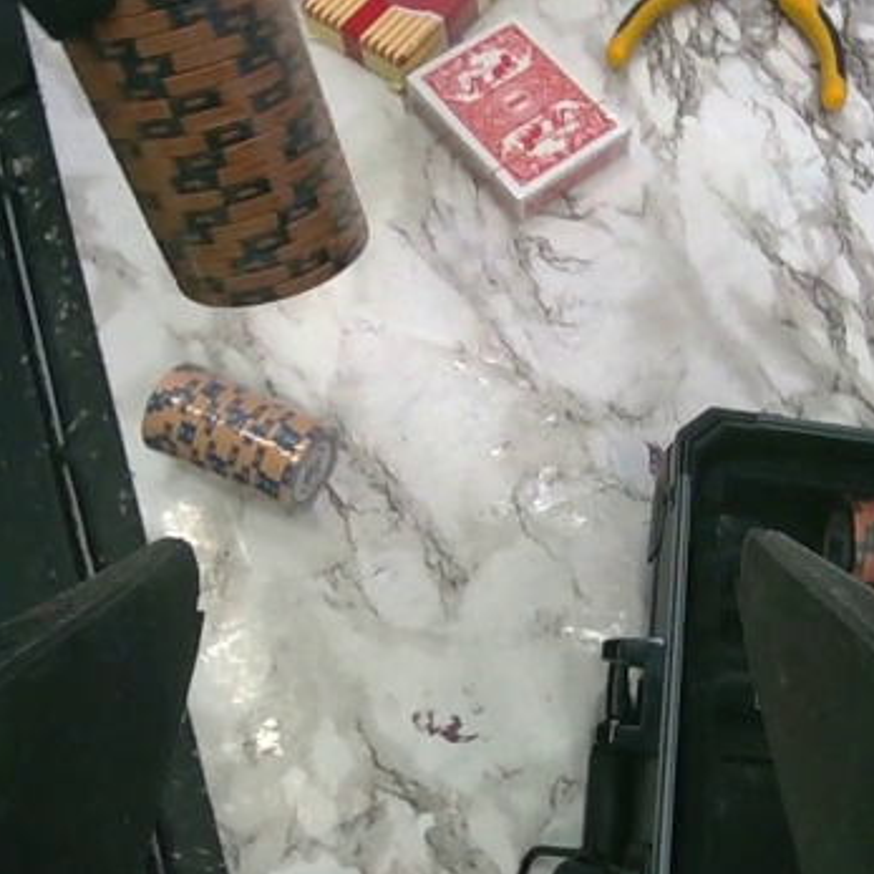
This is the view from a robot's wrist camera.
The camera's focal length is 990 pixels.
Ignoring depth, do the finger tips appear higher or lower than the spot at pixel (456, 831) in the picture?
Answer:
higher
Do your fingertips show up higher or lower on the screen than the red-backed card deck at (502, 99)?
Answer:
lower
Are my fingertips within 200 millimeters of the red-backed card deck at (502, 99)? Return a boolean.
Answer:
false
